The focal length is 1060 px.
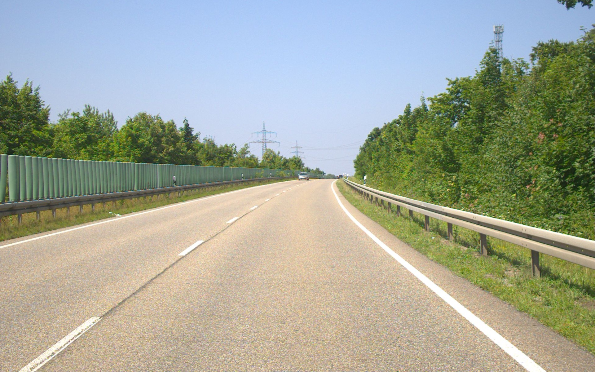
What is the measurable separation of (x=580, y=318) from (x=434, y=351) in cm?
218

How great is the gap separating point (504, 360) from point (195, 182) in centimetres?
5698

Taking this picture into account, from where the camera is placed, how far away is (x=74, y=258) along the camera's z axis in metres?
17.9

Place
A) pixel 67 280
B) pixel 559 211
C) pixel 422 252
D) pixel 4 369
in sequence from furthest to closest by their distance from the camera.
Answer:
pixel 559 211, pixel 422 252, pixel 67 280, pixel 4 369

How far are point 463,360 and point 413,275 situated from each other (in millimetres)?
6729

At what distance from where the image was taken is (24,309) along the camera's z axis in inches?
449

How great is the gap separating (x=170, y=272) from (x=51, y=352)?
6840mm

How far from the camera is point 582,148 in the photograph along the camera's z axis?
2572 centimetres

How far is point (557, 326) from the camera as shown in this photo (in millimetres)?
10255

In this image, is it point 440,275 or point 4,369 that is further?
point 440,275

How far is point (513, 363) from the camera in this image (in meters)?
8.37

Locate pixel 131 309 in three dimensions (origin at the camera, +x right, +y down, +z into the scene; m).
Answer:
(-1.74, 1.35, 11.29)

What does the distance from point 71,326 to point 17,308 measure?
1.56 metres

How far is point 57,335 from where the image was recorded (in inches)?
381

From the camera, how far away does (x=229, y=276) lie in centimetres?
1506

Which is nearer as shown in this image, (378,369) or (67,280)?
(378,369)

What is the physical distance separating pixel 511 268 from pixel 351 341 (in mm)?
6869

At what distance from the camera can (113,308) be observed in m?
11.5

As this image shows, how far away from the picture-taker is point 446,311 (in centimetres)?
1134

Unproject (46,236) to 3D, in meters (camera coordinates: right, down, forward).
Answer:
(-5.50, 1.19, 23.44)

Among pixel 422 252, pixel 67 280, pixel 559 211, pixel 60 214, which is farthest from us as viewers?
pixel 60 214

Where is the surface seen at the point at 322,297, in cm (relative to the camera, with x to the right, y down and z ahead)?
(32, 135, 1256)

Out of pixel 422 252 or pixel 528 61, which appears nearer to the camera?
pixel 422 252
